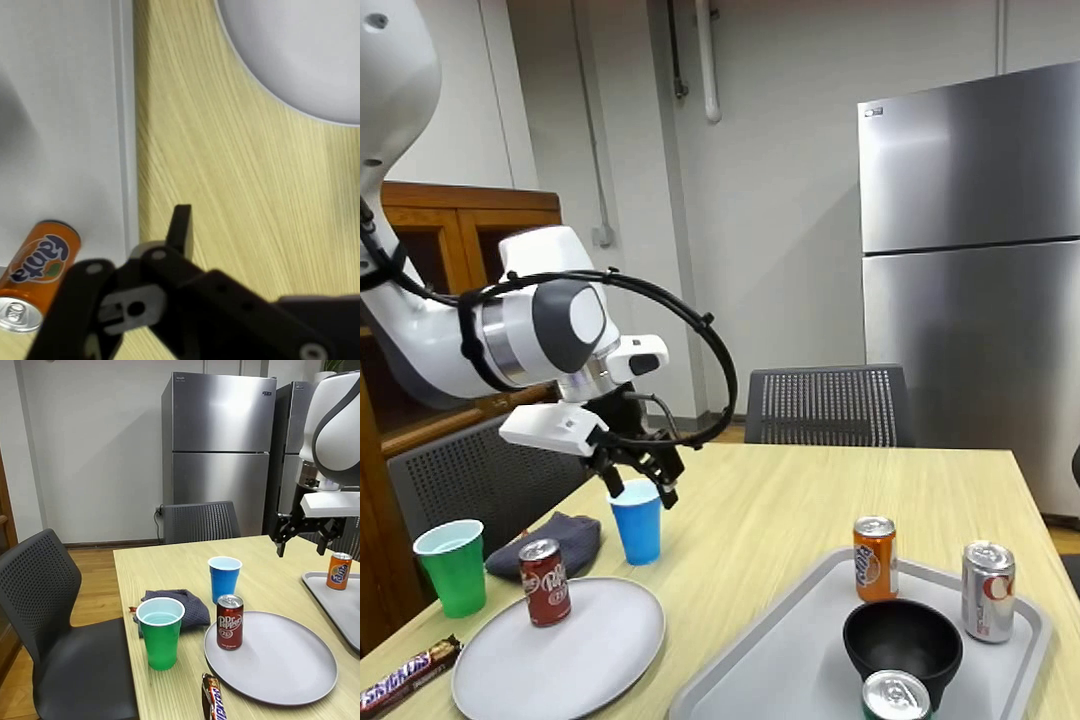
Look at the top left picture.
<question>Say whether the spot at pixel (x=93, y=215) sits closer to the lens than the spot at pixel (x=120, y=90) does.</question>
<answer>no</answer>
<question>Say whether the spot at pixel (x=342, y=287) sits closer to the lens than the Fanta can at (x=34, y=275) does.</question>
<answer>no</answer>
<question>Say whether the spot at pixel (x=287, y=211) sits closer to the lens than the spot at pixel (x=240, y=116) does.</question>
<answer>no</answer>
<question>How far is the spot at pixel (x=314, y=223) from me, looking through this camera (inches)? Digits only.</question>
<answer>15.6</answer>
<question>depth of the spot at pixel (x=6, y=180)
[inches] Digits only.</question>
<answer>16.0</answer>
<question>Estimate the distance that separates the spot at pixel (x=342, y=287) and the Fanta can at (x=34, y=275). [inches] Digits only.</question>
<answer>14.1</answer>
